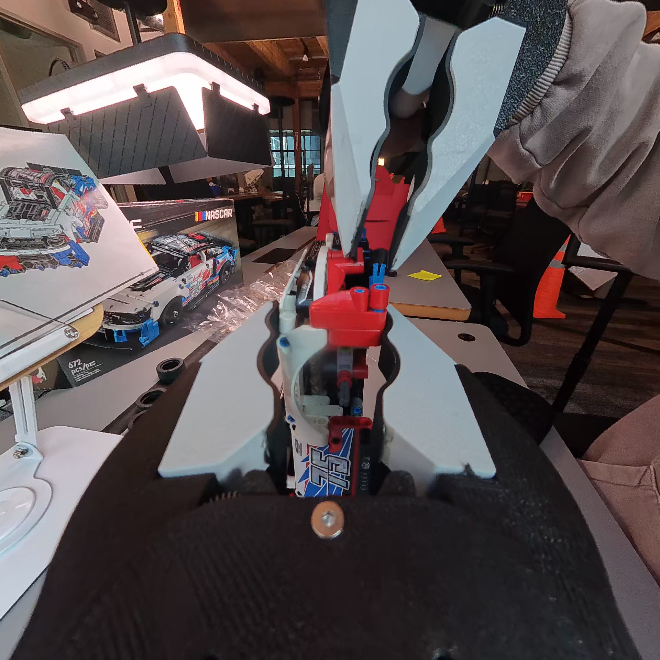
(1) Is the point at (600, 520) nearer the camera than the point at (470, 183), or is it the reverse?
A. the point at (470, 183)
B. the point at (600, 520)
Solution: B
(2) Calculate the distance from the point at (242, 383) to the lamp at (143, 89).
A. 65 cm
B. 101 cm
C. 157 cm
D. 42 cm
Solution: D
(3) Depth to the point at (632, 458), please.
A. 47 cm
B. 114 cm
C. 30 cm
D. 73 cm
Solution: C
(4) Tell me the distance from the viewpoint to the lamp at (143, 89).
A. 32 cm
B. 135 cm
C. 65 cm
Solution: A
(5) Looking at this photo, what's the depth of the point at (10, 39)?
A. 293 cm
B. 726 cm
C. 461 cm
D. 1142 cm
Solution: A
(6) distance camera the point at (242, 383)
A. 8 cm
B. 13 cm
Solution: A
